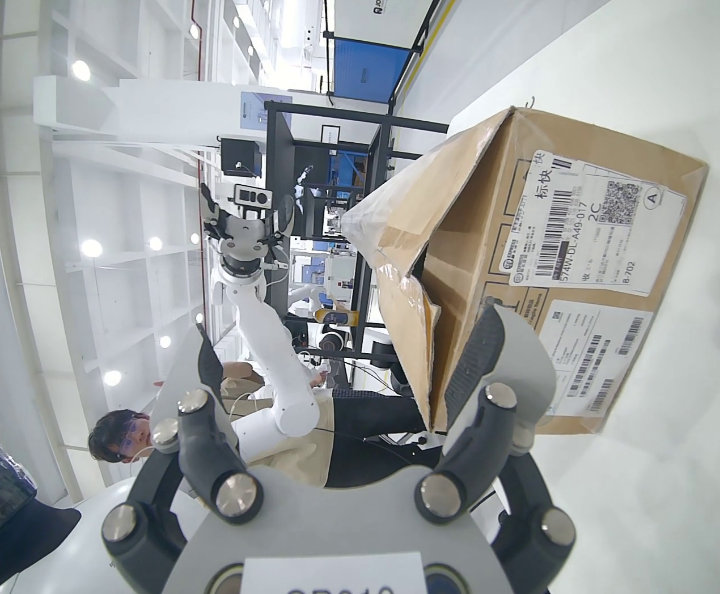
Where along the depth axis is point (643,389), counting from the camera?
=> 21.0 centimeters
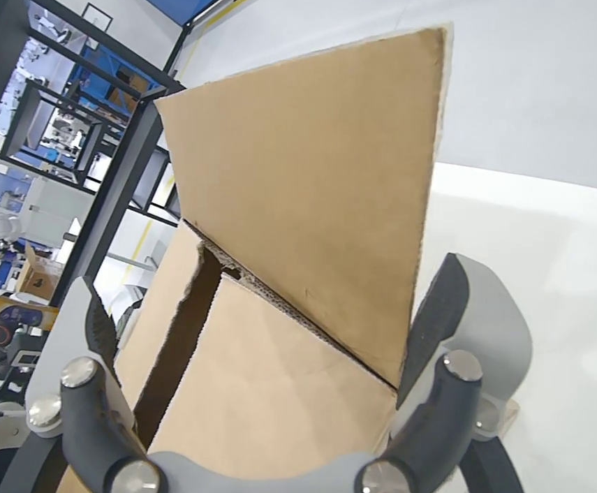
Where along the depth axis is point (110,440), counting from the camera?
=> 6.4 centimeters
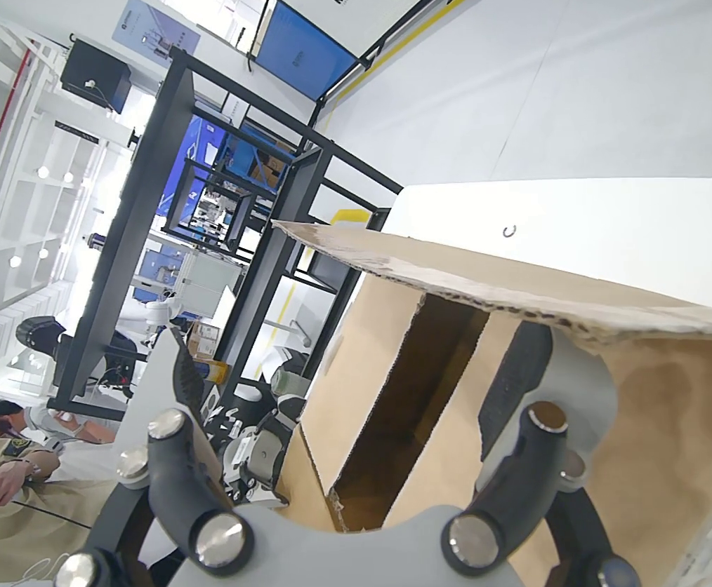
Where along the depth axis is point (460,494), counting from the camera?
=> 16.9 centimeters
